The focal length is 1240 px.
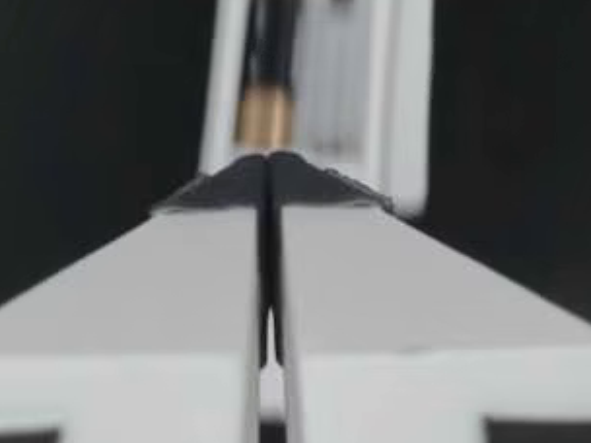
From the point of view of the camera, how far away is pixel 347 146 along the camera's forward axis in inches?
11.33

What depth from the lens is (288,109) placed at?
0.285m

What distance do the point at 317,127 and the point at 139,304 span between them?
21.8 cm

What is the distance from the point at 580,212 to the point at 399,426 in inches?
9.79

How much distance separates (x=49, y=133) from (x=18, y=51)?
24 mm

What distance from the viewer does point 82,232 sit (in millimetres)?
299

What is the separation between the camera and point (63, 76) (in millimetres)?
311

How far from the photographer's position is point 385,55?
29.4 centimetres

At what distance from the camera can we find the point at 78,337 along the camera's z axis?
7.0 centimetres

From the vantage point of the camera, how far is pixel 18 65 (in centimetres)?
31.2

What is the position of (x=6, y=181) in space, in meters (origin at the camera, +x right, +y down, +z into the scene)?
(-0.071, -0.010, 0.303)

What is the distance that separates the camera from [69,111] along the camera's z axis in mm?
308

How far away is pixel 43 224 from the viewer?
300mm

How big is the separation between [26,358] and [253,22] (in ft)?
0.775

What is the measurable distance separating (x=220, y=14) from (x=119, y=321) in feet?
0.773

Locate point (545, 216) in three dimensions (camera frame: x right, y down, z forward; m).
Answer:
(0.060, -0.001, 0.302)

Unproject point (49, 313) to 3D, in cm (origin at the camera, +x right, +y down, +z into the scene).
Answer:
(-1.5, 0.5, 7.4)
